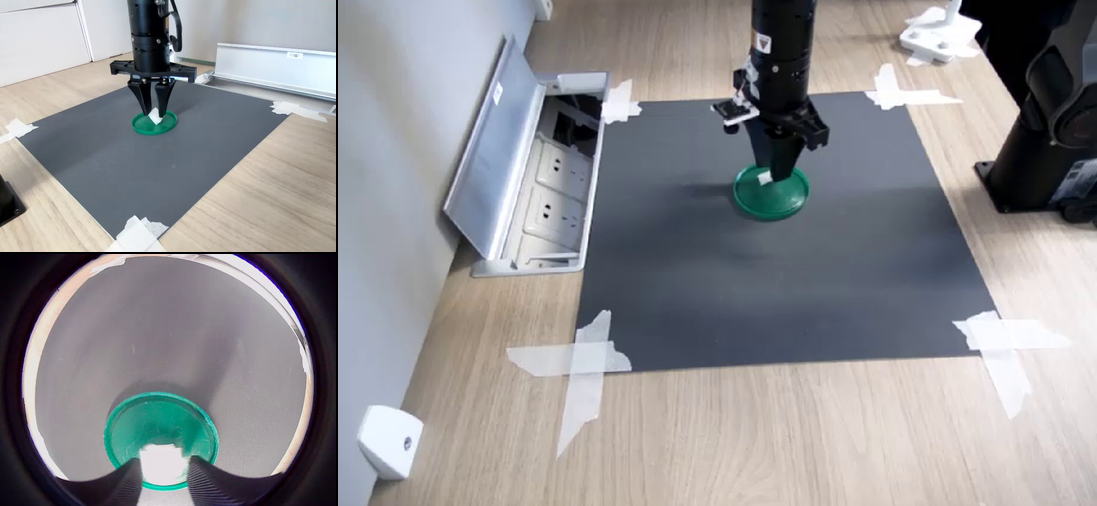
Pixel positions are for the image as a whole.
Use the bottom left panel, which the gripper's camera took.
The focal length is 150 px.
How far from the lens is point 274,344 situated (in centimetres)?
9.7

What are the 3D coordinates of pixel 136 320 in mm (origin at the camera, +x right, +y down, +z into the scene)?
(-26, -49, 102)

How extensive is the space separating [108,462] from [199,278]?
0.193 metres

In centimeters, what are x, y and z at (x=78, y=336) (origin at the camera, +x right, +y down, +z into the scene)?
(-8.6, -4.6, 10.5)

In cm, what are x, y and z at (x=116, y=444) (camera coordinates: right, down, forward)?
(-4.0, 4.6, 9.7)

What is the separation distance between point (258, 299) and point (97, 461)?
0.798 ft

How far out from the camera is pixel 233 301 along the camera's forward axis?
0.100 meters

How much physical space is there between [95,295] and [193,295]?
10.7cm

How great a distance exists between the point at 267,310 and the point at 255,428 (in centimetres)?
12.9

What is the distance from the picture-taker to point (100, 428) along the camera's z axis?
3.96 inches

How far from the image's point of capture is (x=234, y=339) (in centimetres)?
9.9

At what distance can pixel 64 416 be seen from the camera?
4.04 inches

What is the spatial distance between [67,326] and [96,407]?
4.12 inches

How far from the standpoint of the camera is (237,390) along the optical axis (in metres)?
0.098

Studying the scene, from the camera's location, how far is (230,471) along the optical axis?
95 millimetres

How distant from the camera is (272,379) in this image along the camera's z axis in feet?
0.317

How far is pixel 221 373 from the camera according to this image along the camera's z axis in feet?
0.324

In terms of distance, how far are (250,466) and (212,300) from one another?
0.160m
